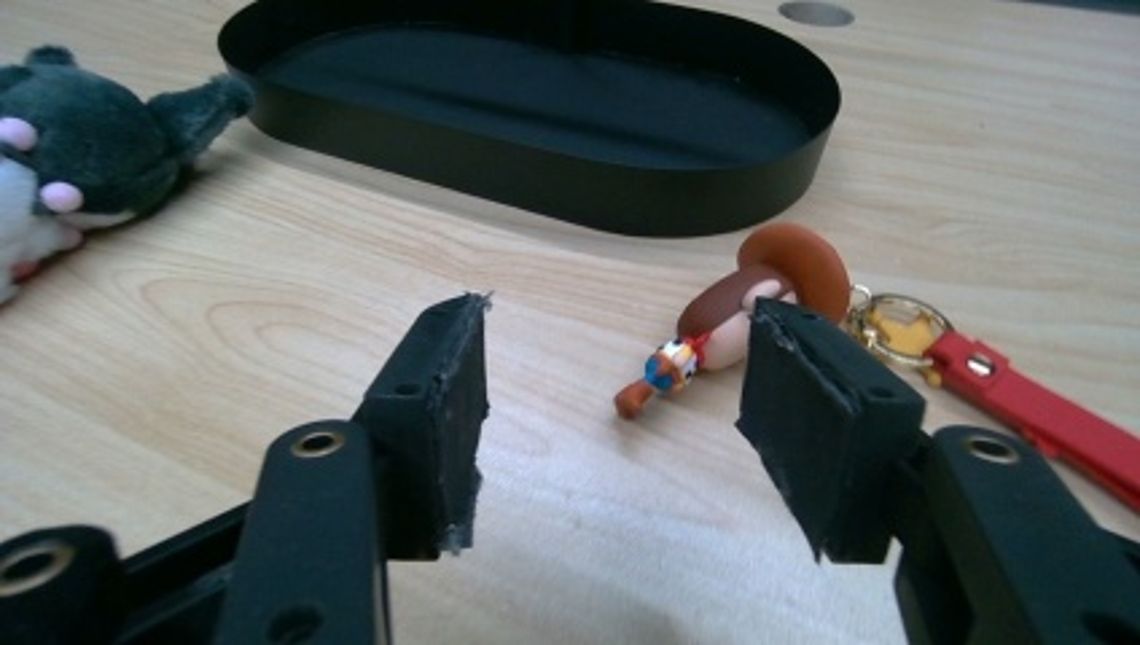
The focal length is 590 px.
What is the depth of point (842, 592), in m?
0.132
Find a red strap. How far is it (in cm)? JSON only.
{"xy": [1063, 428], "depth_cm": 15.1}
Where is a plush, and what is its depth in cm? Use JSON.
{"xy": [100, 149], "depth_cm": 20.1}
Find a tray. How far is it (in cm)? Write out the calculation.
Location: (622, 114)
Edge pixels: (254, 118), (832, 118)
Apparent span = 832 − 254 = 578 px
Actual span ≈ 25.9 cm
Distance = focal length × actual span ÷ apparent span = 590 × 25.9 ÷ 578 = 26.4 cm
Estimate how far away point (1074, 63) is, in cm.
33.9
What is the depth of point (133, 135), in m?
0.209
